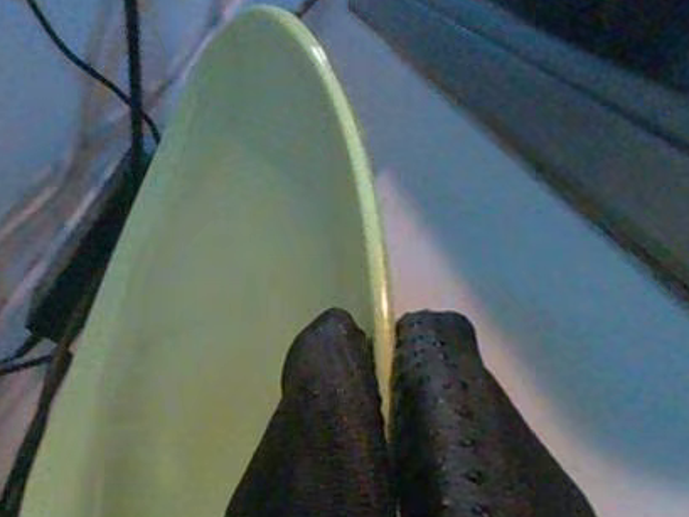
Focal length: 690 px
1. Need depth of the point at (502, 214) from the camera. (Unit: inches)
Approx. 7.0 in
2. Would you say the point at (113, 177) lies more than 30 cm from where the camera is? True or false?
True
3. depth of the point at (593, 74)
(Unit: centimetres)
Approx. 18.5 cm
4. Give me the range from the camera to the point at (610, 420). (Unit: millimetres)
Approx. 124 mm
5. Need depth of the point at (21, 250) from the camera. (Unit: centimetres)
Approx. 46.0 cm
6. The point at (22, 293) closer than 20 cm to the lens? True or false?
False
